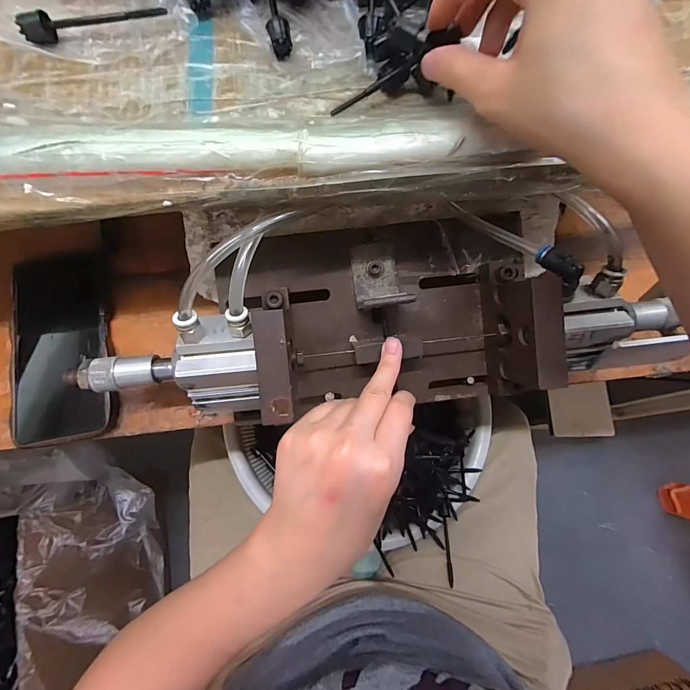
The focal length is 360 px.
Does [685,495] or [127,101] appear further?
[685,495]

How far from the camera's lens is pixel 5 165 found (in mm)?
185

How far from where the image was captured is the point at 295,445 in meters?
0.20

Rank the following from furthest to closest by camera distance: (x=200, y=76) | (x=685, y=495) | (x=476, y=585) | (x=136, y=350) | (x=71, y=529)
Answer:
(x=685, y=495)
(x=71, y=529)
(x=476, y=585)
(x=136, y=350)
(x=200, y=76)

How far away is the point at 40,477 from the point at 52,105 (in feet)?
1.85

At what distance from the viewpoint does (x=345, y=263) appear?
11.22 inches

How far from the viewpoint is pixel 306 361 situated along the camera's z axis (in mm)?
291

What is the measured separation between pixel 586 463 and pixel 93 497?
1.24 metres

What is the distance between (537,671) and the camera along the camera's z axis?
0.37 m

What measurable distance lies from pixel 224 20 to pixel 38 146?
0.470 feet

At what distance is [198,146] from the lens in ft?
0.61

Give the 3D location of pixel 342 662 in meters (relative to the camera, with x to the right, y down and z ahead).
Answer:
(-0.003, 0.261, 0.305)

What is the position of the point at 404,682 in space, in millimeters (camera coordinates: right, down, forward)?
(36, 206, 228)

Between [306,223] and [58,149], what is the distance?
0.535ft

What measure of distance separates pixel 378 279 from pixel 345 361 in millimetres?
72

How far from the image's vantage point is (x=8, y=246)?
1.050 ft

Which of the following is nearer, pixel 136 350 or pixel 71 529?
pixel 136 350

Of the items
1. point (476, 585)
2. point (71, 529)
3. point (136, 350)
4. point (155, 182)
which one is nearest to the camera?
point (155, 182)

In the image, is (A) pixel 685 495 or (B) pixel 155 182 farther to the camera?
(A) pixel 685 495

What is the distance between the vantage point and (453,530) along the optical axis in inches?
17.50

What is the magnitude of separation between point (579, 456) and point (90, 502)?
4.038 ft

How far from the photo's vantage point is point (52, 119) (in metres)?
0.20

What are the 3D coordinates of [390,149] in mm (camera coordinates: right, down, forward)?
(25, -109, 195)
